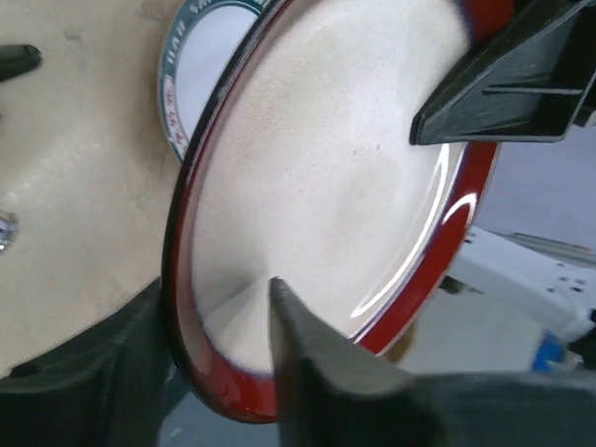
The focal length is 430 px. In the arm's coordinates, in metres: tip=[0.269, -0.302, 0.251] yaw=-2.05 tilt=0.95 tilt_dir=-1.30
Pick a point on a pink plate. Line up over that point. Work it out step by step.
Pink plate: at (235, 388)
Going straight down, the gripper lands at: (221, 283)
Offset right in the picture ~ -0.002 m
Offset up in the picture ~ -0.037 m
Picture right, in the arm's axes = (cos(yaw), sin(yaw)) = (cos(-2.05), sin(-2.05)) = (-0.461, -0.887)
Picture up, in the arm's axes = (-sin(yaw), cos(yaw)) = (0.887, -0.461)
Move = offset right * picture right + offset up * picture up = -0.002 * (-0.461, -0.887) + (-0.037) * (0.887, -0.461) = (-0.032, 0.019) m
New position = tip + move = (0.269, -0.302) + (-0.032, 0.019) = (0.237, -0.283) m
Length of the move = sqrt((-0.032)**2 + 0.019**2) = 0.037 m
Already lined up (within 0.02 m)? 0.037 >= 0.02, so no
